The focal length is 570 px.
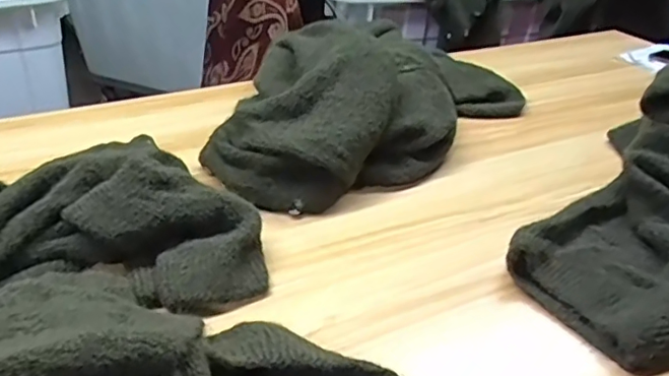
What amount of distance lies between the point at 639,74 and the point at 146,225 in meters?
1.109

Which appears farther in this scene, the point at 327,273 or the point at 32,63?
the point at 32,63

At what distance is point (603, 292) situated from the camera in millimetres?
606

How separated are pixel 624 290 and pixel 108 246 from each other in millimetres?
555

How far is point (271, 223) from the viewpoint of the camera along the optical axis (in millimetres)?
704

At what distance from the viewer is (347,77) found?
2.584 ft

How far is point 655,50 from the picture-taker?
52.64 inches

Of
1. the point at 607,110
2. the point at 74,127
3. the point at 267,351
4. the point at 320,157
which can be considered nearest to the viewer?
the point at 267,351

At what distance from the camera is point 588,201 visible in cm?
71.2

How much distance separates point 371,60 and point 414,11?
0.862 metres

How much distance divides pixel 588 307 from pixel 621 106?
0.584 meters

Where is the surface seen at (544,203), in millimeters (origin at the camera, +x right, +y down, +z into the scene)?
(291, 22, 784)

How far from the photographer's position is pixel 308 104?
770 mm

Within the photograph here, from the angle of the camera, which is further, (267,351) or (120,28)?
(120,28)

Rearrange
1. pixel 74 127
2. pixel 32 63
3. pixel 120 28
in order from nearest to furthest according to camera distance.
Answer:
1. pixel 74 127
2. pixel 32 63
3. pixel 120 28

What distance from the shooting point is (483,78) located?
3.449 feet

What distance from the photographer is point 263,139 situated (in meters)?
0.736

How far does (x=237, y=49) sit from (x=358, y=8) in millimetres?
354

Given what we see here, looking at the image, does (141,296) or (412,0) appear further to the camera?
(412,0)

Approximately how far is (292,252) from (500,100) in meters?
0.536

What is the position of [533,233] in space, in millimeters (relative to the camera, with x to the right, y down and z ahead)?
(223, 51, 636)

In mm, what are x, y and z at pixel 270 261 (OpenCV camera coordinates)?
(-73, 84, 650)

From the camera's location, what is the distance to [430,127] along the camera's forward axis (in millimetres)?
813
